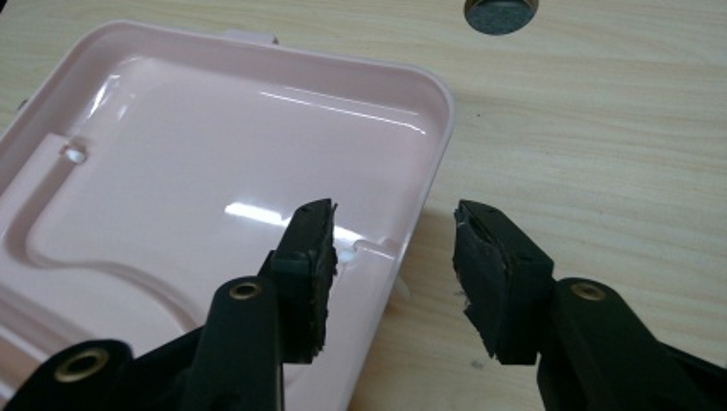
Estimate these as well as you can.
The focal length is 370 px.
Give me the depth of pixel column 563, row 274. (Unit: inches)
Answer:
The camera is 8.1 inches from pixel column 563, row 274.
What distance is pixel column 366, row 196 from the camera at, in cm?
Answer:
17.1 centimetres.
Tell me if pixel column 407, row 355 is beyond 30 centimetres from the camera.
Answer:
No
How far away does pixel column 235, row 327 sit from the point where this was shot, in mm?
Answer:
About 61 millimetres.
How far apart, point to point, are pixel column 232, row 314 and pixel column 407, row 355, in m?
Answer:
0.175 metres or so.
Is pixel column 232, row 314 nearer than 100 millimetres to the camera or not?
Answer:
Yes
